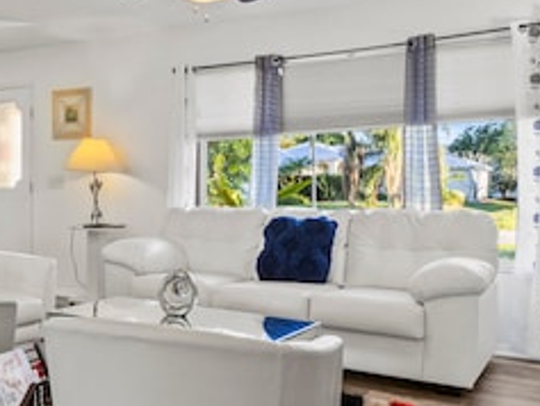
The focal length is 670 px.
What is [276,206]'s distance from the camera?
535cm

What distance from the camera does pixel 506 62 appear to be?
4.74 m

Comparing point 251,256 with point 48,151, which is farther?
point 48,151

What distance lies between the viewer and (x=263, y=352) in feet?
4.54

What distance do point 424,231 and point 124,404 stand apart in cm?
324

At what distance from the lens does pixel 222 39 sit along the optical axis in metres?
5.53

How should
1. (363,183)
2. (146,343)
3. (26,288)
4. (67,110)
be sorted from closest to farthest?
1. (146,343)
2. (26,288)
3. (363,183)
4. (67,110)

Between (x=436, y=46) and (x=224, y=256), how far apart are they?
200 cm

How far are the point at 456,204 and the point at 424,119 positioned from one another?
0.62m

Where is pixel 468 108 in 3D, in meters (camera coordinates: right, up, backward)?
(1.26, 0.63, -4.83)

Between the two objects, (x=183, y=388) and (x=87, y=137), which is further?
(x=87, y=137)

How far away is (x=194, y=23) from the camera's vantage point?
18.4 feet

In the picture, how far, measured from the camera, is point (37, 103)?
6.23 m

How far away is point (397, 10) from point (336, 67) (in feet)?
1.82

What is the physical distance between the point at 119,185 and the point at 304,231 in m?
2.12

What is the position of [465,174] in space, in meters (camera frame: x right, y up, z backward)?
(1.26, 0.19, -4.91)

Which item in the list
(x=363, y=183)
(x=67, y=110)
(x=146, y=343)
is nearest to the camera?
(x=146, y=343)

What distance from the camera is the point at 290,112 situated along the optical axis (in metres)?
5.27

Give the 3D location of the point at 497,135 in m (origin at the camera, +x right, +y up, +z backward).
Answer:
(1.44, 0.44, -4.83)

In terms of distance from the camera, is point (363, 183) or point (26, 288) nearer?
point (26, 288)

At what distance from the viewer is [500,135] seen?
4822mm

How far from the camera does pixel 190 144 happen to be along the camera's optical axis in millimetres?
5575

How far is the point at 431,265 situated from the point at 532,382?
91 centimetres
